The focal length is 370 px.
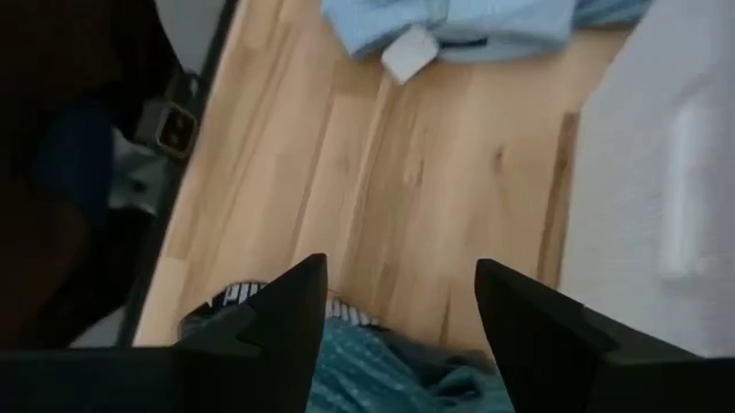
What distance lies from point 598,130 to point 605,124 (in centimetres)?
1.7

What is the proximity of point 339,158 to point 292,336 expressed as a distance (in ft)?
1.026

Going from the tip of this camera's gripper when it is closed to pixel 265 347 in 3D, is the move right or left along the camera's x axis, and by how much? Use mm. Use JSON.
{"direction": "left", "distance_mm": 27}

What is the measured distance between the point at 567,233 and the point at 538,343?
0.289 metres

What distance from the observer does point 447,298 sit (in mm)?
336

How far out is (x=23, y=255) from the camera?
604mm

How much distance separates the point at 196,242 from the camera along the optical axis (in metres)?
0.378

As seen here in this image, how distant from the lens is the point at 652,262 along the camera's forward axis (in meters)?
0.177

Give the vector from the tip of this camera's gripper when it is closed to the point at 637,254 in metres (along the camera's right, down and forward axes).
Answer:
(0.129, 0.005, 0.082)

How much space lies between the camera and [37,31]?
58.4 cm

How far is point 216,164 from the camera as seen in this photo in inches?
15.40

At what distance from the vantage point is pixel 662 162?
18.2cm

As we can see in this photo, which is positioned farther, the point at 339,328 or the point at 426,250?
the point at 426,250

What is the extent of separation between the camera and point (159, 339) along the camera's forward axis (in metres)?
0.365

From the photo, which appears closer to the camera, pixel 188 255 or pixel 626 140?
pixel 626 140

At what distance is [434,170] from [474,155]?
0.041 m

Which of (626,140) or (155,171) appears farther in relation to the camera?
(155,171)

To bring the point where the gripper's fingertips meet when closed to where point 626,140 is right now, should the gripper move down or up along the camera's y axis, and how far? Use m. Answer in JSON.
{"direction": "up", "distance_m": 0.061}

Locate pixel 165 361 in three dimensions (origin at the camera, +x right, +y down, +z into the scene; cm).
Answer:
(-1.9, 1.4, 3.5)

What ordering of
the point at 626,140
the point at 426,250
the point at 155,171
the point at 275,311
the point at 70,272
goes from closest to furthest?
the point at 275,311 < the point at 626,140 < the point at 426,250 < the point at 70,272 < the point at 155,171

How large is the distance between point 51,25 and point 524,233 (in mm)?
772

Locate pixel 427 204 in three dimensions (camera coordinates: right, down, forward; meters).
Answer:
(0.056, -0.004, 0.354)

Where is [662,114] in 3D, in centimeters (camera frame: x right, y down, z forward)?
(15.1, -4.9, 19.0)

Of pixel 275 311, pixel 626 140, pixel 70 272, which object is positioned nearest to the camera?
pixel 275 311

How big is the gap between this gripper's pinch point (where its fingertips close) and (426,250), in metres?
0.242

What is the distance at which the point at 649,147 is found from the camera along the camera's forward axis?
197mm

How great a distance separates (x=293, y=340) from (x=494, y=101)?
347 millimetres
